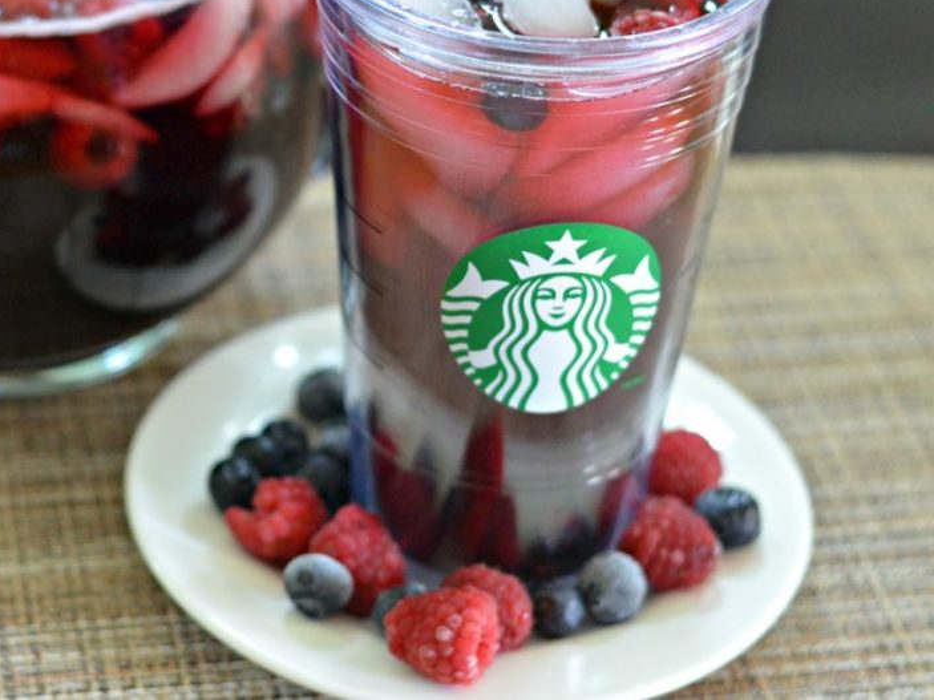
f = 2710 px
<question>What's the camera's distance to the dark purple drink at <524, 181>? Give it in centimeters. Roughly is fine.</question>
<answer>Approximately 55cm.</answer>
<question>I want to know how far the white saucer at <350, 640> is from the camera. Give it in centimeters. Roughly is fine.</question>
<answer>Depth: 58cm.</answer>
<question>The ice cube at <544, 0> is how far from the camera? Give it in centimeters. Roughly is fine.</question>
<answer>56cm or so.</answer>
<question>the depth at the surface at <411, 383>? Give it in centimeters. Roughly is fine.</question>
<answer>59cm or so.</answer>
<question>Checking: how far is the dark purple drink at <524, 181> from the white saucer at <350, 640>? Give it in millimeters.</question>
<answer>Around 109mm.</answer>
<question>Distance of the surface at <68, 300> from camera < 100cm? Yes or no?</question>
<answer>yes</answer>
